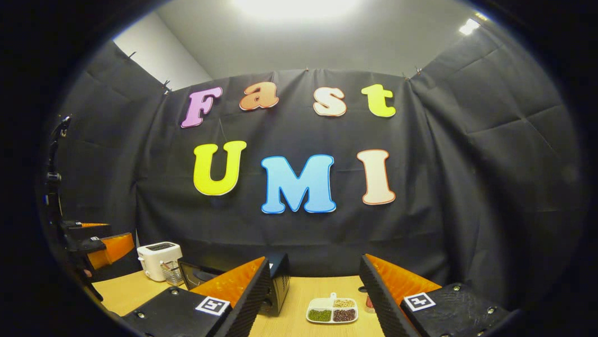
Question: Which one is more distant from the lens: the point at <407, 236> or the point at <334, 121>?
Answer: The point at <334, 121>.

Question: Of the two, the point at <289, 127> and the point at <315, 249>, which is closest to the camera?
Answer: The point at <315, 249>.

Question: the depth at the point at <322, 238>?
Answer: 28.3 in.

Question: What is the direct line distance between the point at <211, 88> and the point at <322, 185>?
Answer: 39.5 in.

